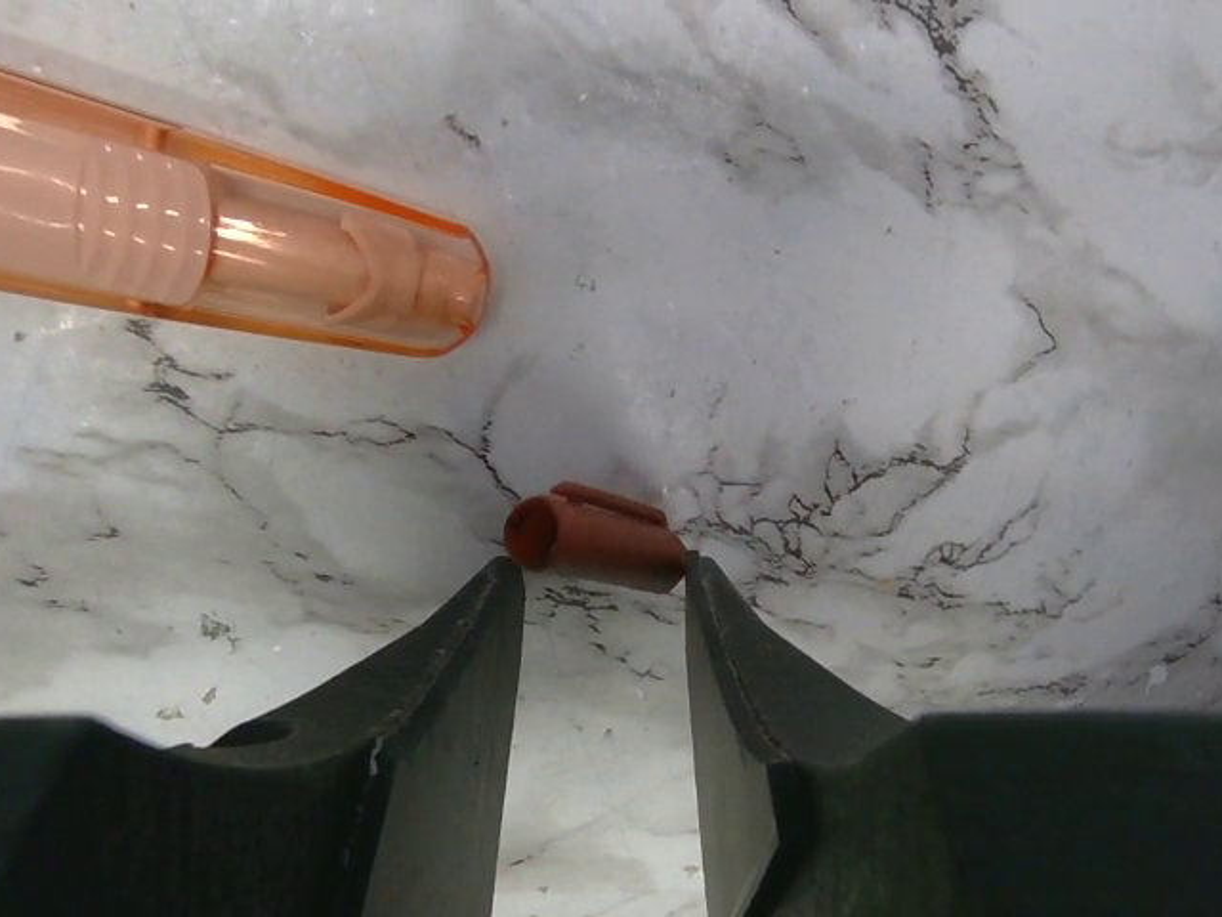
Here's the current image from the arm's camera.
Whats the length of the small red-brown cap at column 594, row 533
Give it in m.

Approximately 0.033 metres.

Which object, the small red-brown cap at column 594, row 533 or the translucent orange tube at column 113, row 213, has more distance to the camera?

The small red-brown cap is farther.

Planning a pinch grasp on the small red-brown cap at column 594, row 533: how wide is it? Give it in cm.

1.6 centimetres wide.

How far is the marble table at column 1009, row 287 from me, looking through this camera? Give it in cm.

15.1 centimetres from the camera.

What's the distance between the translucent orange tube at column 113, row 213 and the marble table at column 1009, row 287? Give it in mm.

Roughly 142 millimetres.

